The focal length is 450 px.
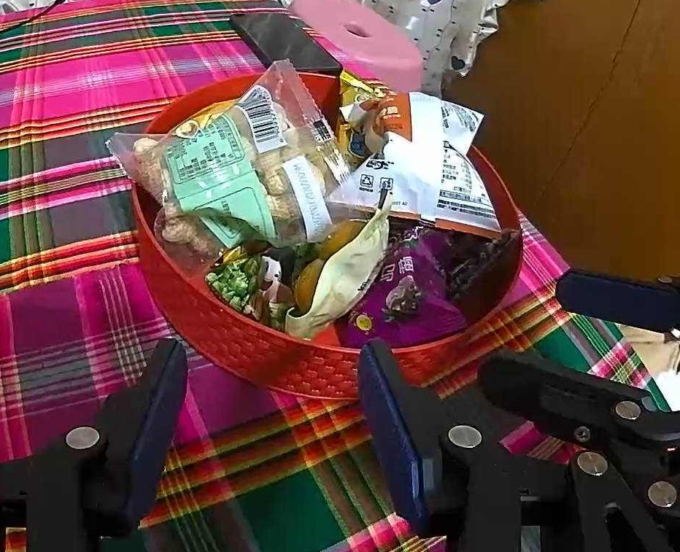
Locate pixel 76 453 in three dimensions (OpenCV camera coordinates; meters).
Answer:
(-0.046, 0.033, 0.066)

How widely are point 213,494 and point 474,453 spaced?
0.437 ft

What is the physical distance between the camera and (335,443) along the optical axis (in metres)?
0.197

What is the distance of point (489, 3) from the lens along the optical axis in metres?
0.811

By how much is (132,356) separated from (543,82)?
98.9cm

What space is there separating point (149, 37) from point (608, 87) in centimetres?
84.5

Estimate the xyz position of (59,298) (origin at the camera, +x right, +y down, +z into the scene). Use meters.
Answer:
(-0.144, 0.014, 0.201)

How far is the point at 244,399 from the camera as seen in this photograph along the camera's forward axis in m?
0.199

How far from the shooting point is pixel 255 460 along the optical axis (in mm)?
183

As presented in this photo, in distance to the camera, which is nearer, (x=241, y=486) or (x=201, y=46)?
(x=241, y=486)

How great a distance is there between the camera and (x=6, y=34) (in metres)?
0.363

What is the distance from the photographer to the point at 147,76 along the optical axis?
349 millimetres

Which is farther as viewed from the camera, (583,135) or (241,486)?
(583,135)

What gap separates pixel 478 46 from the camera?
3.143 feet

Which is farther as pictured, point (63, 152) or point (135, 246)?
point (63, 152)

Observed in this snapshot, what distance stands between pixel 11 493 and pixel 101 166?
0.259 meters

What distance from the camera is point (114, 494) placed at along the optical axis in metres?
0.063

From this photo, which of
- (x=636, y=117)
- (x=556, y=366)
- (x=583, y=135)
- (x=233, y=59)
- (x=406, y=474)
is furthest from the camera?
(x=583, y=135)

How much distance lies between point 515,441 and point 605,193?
82.0cm

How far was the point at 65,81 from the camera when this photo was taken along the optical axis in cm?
32.1

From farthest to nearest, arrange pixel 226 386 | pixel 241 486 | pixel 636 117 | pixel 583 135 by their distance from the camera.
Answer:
pixel 583 135 → pixel 636 117 → pixel 226 386 → pixel 241 486

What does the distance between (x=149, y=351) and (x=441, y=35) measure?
90.8 cm

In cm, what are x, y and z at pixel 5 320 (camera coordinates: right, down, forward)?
(-16.8, 2.7, 18.2)
